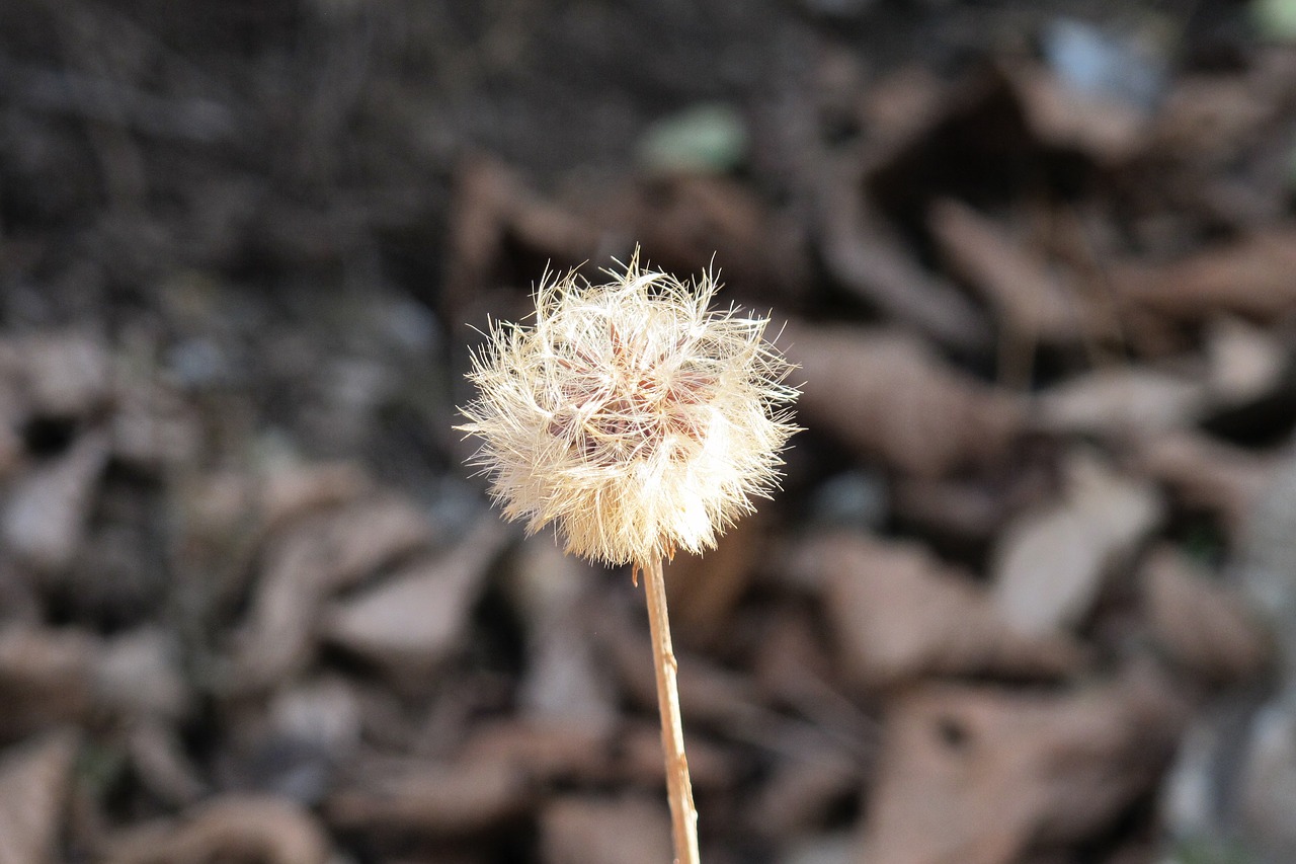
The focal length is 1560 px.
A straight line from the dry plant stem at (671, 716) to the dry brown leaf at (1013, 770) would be 14.8 centimeters long.
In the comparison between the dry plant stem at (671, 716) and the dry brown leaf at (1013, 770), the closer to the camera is the dry plant stem.
